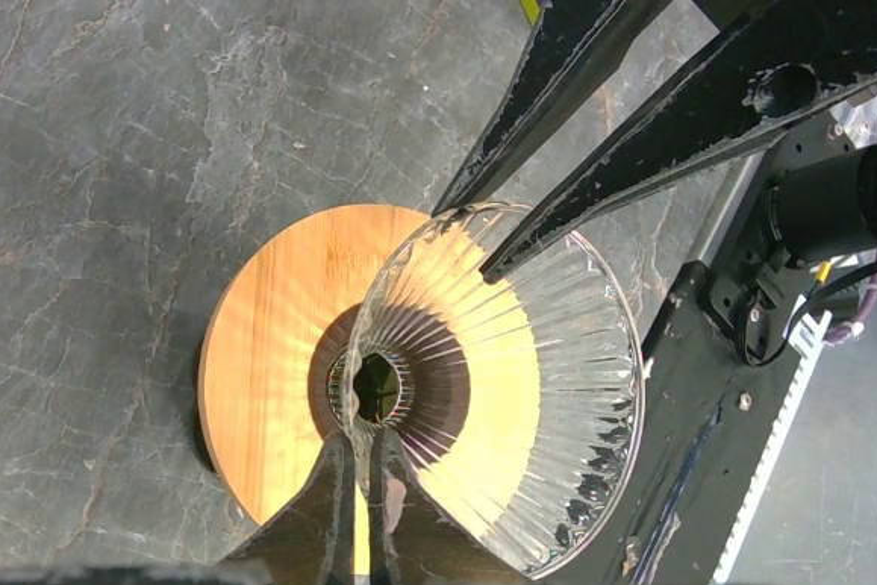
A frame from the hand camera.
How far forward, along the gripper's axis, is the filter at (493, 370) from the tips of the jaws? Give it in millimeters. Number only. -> 54
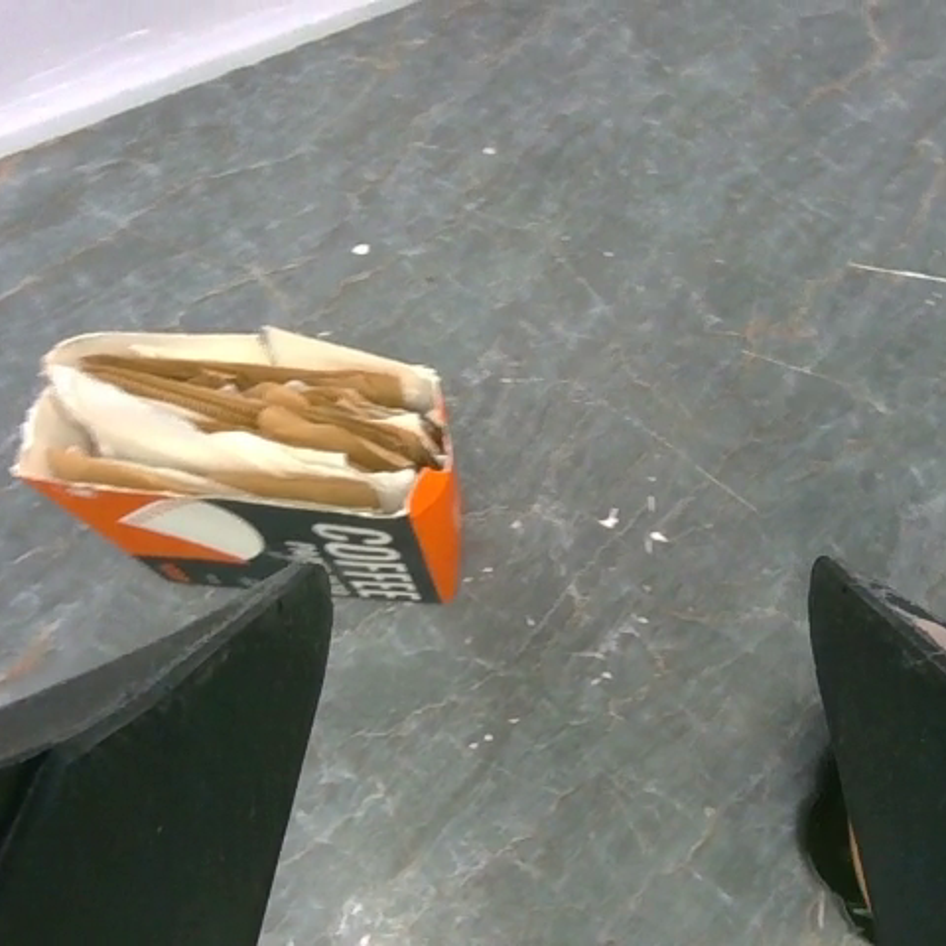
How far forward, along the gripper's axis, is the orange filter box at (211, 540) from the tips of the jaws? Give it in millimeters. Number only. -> 111
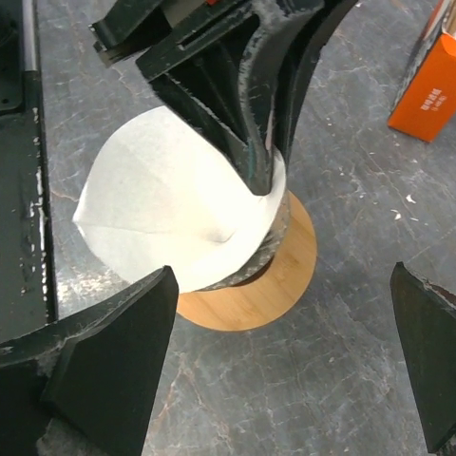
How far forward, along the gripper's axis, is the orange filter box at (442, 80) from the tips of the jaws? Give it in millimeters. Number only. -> 253
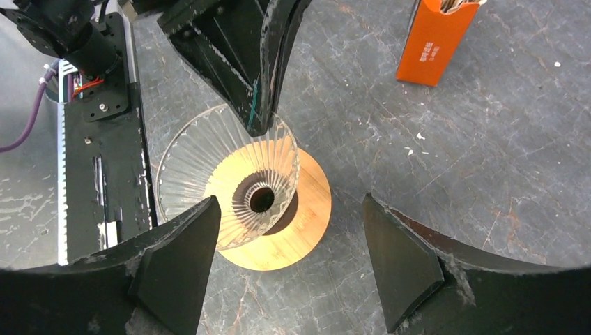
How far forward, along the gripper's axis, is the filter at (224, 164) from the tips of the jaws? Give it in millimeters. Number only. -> 75
